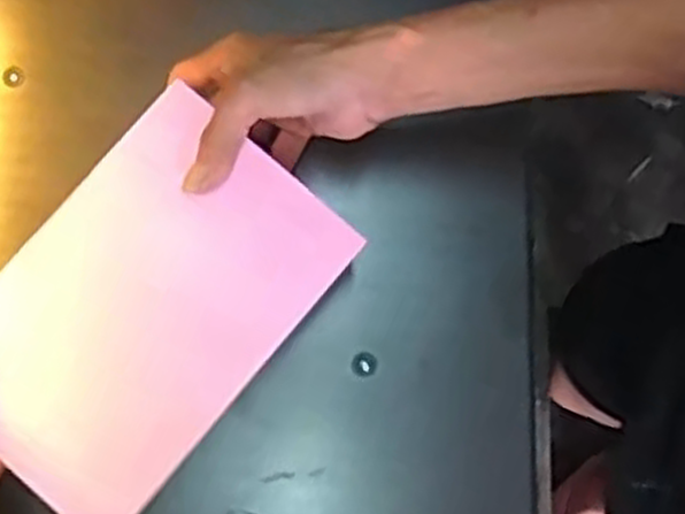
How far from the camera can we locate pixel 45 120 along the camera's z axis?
1.923 feet

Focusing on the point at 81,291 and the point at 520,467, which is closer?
the point at 81,291

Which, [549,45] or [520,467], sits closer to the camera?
[549,45]

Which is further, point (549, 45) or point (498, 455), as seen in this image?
point (498, 455)

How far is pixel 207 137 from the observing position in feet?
1.590

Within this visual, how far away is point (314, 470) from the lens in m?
0.561

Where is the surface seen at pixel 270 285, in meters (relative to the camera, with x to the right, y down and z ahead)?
(-0.040, 0.015, 0.510)

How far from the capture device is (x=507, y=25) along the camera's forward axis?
17.96 inches

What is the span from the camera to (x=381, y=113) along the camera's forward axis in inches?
19.86

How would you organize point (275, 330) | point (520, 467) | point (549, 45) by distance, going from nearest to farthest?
point (549, 45), point (275, 330), point (520, 467)

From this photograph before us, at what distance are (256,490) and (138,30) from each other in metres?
0.304

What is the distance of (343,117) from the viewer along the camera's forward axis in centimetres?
51.2

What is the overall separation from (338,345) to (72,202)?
0.600 feet

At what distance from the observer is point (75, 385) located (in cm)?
49.5

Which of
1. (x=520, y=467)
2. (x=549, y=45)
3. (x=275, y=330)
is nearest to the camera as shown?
(x=549, y=45)

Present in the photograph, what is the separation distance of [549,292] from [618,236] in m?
0.148

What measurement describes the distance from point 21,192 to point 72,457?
0.586 ft

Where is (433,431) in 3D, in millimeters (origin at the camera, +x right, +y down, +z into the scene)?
(55, 105, 571)

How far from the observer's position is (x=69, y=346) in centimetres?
49.6

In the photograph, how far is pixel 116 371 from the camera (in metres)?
0.502

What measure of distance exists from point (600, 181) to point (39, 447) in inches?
47.17

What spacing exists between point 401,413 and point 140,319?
0.565ft

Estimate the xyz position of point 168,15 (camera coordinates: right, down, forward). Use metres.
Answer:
(-0.117, -0.162, 0.598)
